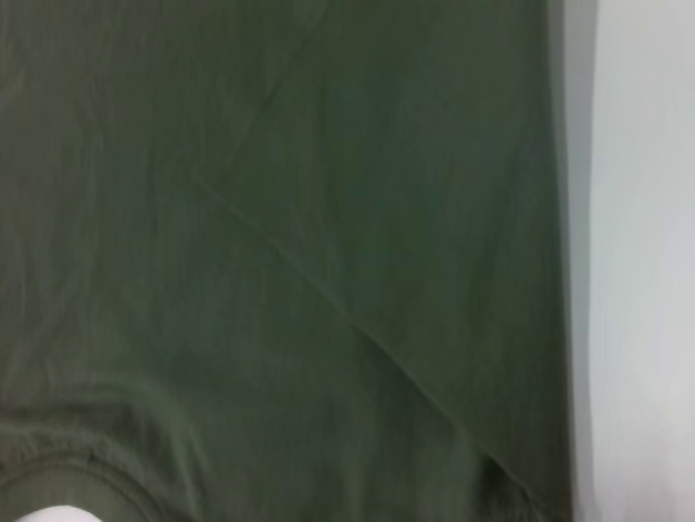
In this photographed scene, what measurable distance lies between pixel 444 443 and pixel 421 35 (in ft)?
0.497

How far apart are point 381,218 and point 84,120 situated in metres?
0.211

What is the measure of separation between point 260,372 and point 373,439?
0.200ft

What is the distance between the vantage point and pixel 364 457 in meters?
0.244

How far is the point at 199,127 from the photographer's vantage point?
31.9 cm

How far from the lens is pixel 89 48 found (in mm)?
382

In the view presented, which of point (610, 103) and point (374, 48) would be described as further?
point (374, 48)

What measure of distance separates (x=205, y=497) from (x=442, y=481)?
0.114 m

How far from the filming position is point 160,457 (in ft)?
0.995

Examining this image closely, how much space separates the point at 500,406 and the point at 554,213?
6.6 cm

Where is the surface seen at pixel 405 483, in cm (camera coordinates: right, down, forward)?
(1.8, 7.8, 23.4)

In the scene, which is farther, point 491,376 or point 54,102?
point 54,102

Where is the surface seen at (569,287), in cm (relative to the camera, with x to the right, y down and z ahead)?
(6.9, 0.8, 21.3)

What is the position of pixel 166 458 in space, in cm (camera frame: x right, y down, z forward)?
(-8.5, 8.9, 30.1)

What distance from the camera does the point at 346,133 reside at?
0.268 meters

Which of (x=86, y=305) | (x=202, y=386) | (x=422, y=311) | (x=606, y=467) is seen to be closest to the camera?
(x=606, y=467)

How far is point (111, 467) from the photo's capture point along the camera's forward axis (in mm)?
321

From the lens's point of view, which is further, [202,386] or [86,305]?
[86,305]

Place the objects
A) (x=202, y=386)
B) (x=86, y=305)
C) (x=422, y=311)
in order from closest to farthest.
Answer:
(x=422, y=311) < (x=202, y=386) < (x=86, y=305)

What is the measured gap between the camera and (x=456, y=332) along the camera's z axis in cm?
23.0

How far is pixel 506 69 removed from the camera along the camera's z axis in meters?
0.232

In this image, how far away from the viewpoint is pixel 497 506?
214 mm

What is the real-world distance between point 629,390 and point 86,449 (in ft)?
0.854
